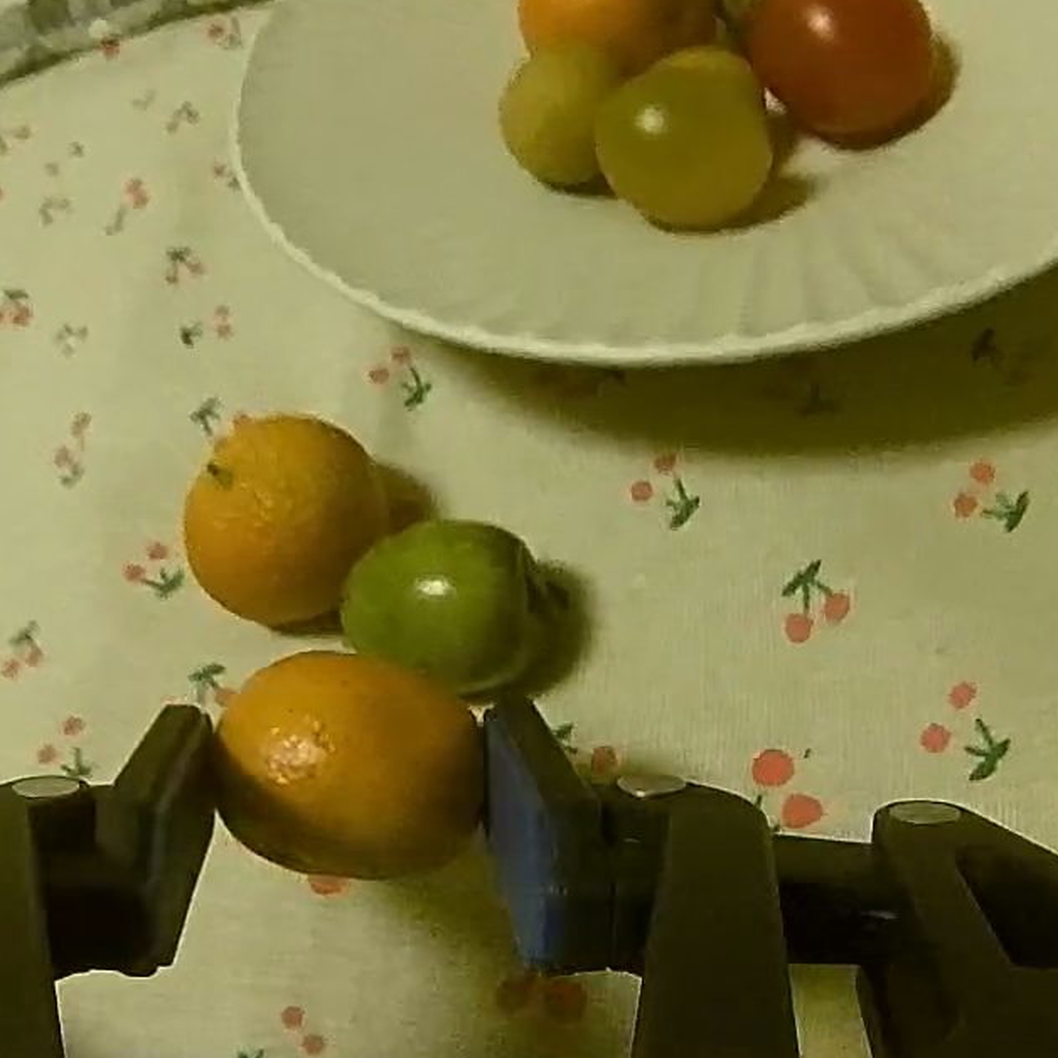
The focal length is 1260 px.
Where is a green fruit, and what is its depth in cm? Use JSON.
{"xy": [445, 602], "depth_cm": 18.7}
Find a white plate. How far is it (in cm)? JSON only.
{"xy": [1023, 261], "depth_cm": 15.5}
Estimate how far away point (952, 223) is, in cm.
18.2
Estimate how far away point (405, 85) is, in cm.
27.0
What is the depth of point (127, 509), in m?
0.251
